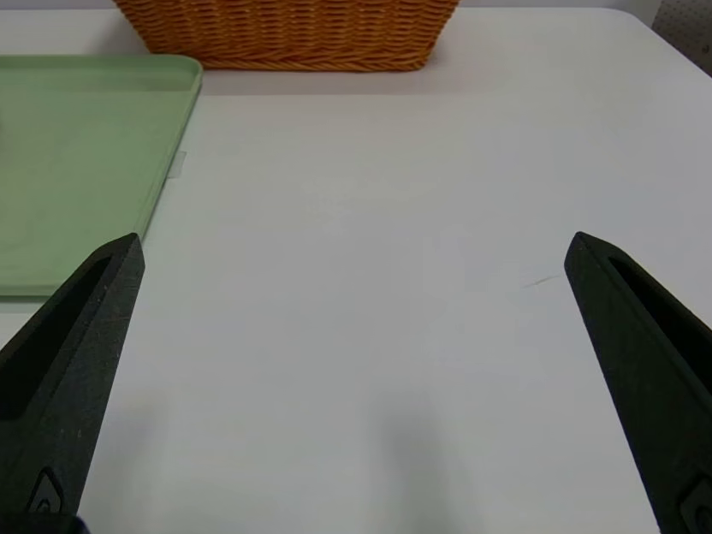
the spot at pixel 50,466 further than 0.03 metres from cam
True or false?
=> true
